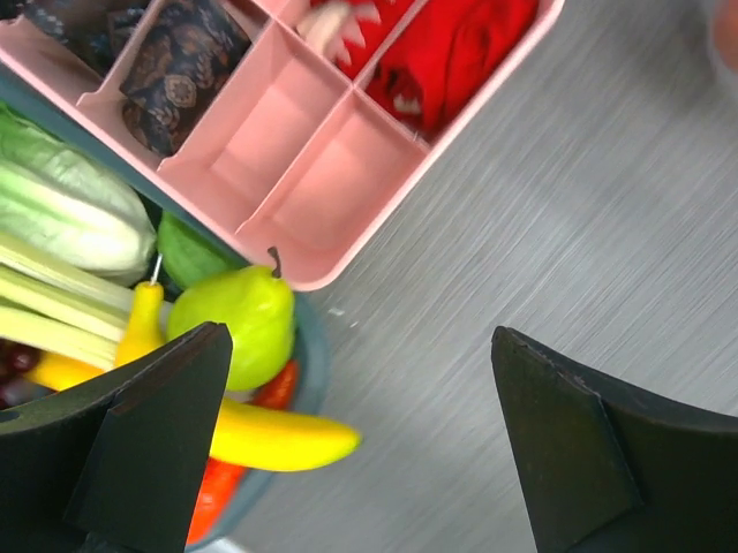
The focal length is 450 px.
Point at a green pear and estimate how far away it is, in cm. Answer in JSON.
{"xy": [249, 298], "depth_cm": 24.1}
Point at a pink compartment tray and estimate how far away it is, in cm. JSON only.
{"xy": [295, 166], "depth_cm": 28.7}
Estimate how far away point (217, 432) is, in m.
0.261
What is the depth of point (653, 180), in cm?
33.0
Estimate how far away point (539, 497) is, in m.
0.109
